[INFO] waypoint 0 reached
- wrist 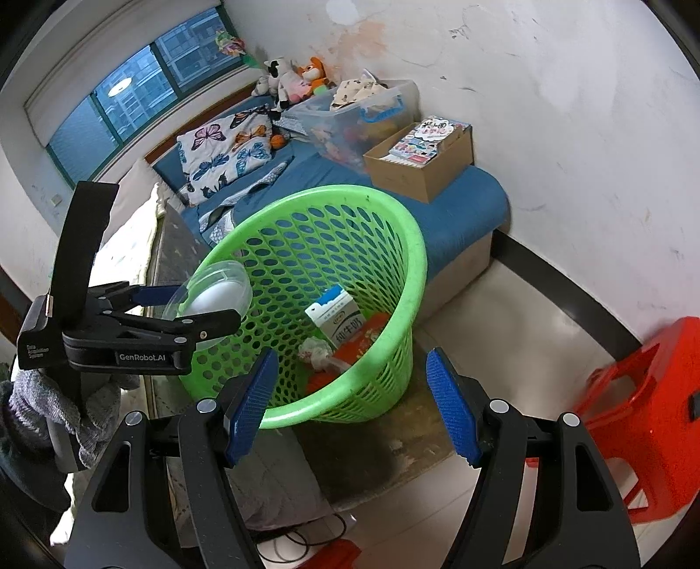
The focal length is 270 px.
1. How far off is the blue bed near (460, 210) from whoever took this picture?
Looks like 0.628 m.
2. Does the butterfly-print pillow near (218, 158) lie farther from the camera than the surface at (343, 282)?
Yes.
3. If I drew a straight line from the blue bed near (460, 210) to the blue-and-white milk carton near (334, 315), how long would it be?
0.458 m or so.
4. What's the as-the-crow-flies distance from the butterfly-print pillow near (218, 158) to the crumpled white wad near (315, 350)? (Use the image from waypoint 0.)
Close to 1.374 m.
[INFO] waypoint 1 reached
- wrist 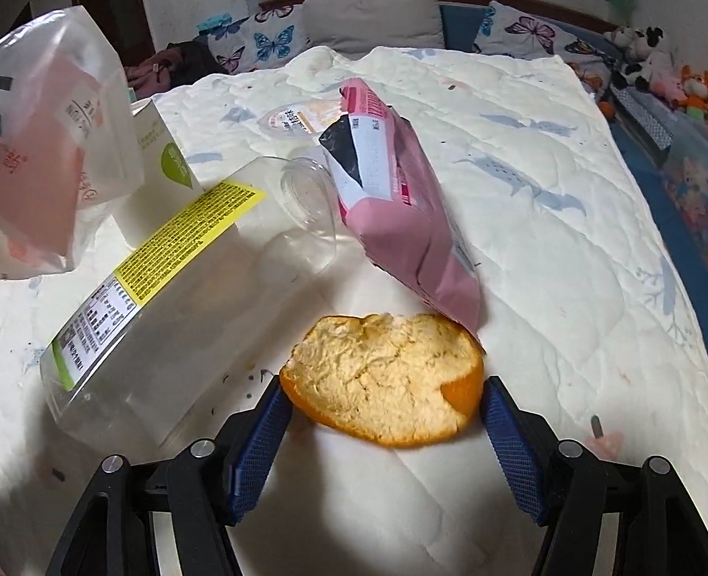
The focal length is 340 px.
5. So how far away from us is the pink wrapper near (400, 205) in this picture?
Roughly 0.094 m from the viewpoint.
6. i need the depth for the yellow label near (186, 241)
About 0.106 m from the camera.
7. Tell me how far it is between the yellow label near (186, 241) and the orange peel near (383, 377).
My estimate is 0.083 m.
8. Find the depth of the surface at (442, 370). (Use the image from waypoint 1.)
Roughly 0.103 m from the viewpoint.
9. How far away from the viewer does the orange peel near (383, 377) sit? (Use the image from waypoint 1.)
0.109 m or so.
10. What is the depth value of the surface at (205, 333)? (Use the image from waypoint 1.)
Around 0.140 m.
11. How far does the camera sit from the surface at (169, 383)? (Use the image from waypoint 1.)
Maybe 0.129 m.
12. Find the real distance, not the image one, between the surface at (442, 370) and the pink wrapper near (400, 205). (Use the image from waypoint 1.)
About 0.053 m apart.
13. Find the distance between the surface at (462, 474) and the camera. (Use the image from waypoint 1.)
Close to 0.098 m.
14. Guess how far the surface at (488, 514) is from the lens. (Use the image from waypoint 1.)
0.087 m, roughly.
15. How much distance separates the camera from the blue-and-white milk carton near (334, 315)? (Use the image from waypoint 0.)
Depth: 0.365 m.
